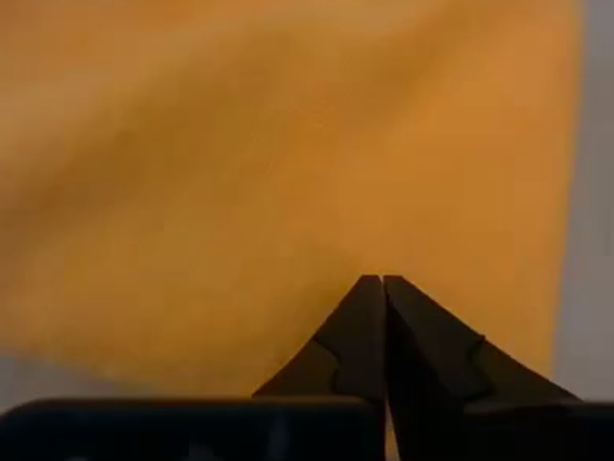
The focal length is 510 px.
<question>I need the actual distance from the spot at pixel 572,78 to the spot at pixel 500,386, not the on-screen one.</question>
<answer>0.121 m</answer>
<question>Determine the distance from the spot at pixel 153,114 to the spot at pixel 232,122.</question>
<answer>0.017 m</answer>
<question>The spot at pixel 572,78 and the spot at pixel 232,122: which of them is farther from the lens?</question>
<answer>the spot at pixel 572,78</answer>
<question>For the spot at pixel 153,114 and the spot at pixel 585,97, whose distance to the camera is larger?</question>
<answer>the spot at pixel 585,97</answer>
